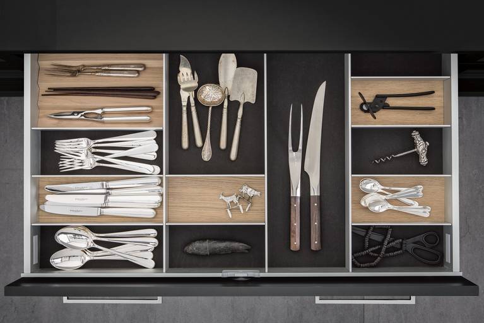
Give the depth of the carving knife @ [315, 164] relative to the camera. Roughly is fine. Relative to the camera, the carving knife @ [315, 164] sits at a depth of 44 in.
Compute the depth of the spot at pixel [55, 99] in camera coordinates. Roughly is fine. Seen from the camera, the spot at pixel [55, 99] lies at a depth of 44 in.
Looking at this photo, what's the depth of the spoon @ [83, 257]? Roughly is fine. The spoon @ [83, 257] appears at a camera distance of 44 in.
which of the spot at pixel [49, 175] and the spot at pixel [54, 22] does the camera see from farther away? Looking at the spot at pixel [49, 175] and the spot at pixel [54, 22], the one further back is the spot at pixel [49, 175].
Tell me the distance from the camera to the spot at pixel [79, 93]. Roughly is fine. Seen from the camera, the spot at pixel [79, 93] lies at a depth of 44 in.
